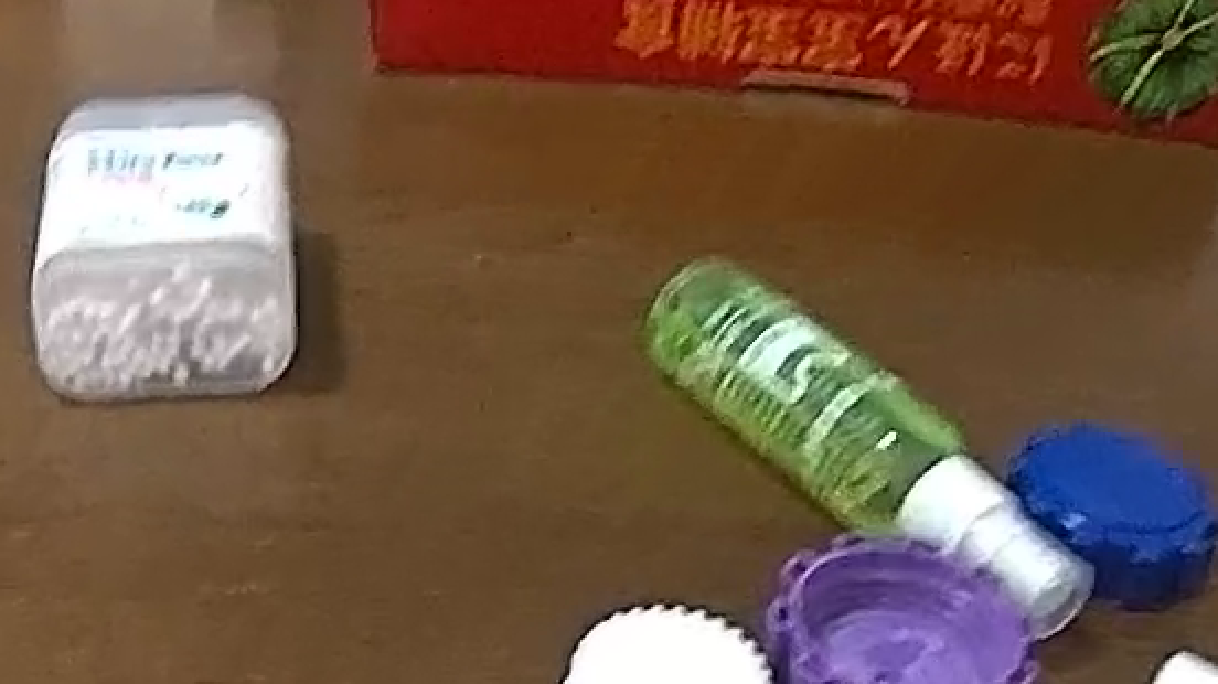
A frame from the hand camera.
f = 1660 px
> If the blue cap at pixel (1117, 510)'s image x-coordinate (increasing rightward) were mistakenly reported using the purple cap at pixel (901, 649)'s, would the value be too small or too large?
Too small
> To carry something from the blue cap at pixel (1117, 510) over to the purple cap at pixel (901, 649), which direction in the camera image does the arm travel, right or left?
Left
